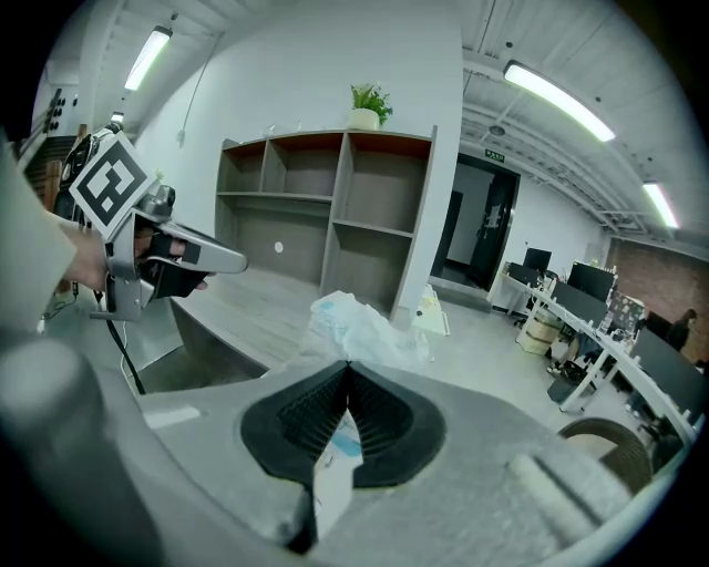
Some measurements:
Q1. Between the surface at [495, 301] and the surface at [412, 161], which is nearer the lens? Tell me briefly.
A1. The closer one is the surface at [412, 161].

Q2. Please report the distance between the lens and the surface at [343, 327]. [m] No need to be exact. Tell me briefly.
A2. Roughly 0.13 m.

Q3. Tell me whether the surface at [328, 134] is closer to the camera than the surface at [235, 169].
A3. yes

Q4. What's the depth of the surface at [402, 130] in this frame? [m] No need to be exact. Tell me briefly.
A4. 0.44 m from the camera.

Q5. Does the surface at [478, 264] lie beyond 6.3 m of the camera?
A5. no

